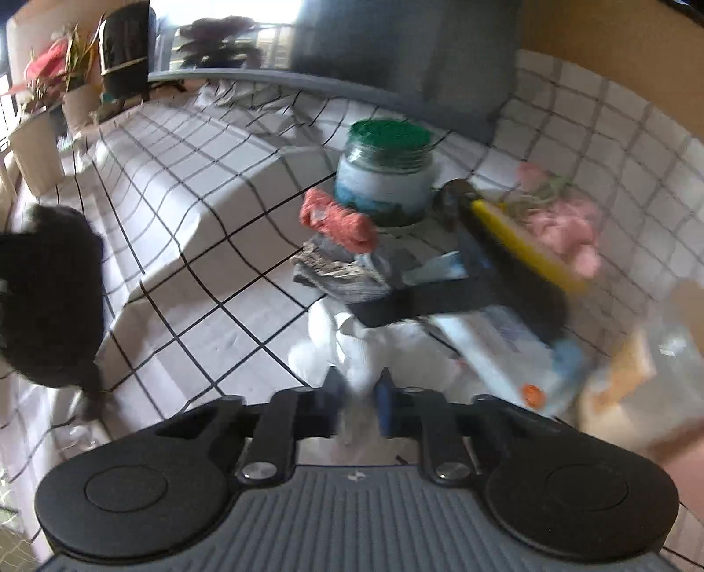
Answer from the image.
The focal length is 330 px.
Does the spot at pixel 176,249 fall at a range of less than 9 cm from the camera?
Nope
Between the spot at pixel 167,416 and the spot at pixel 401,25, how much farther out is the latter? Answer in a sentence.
Compared with the spot at pixel 167,416, the spot at pixel 401,25 is farther from the lens by 5.0 cm.
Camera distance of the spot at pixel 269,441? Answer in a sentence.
The camera is separated from the spot at pixel 269,441 by 6.6 cm.
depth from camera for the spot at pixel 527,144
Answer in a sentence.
From where the picture was taken, the spot at pixel 527,144 is about 24.9 cm away.
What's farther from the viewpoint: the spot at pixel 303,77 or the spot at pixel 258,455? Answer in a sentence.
Between the spot at pixel 303,77 and the spot at pixel 258,455, the greater distance from the camera belongs to the spot at pixel 303,77.
